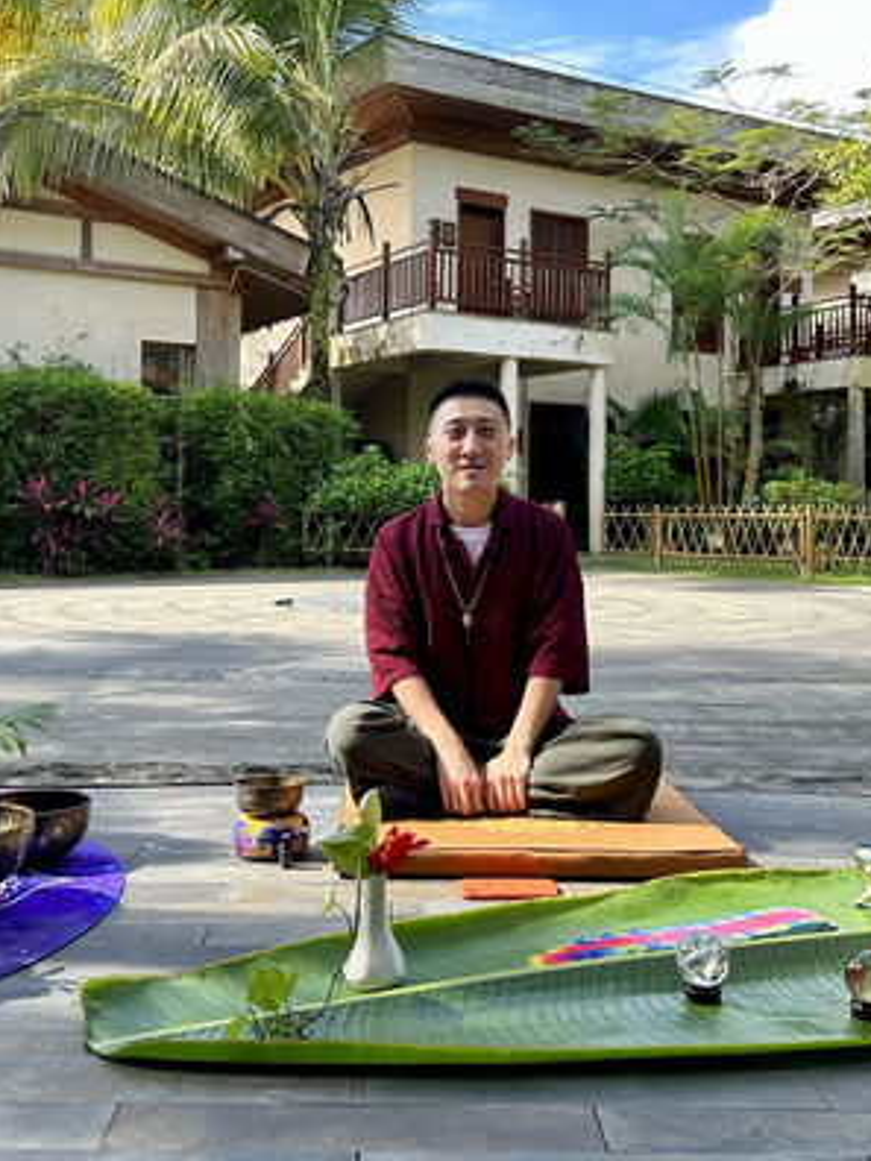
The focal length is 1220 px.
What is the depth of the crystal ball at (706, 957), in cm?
231.2
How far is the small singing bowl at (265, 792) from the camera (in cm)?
336.3
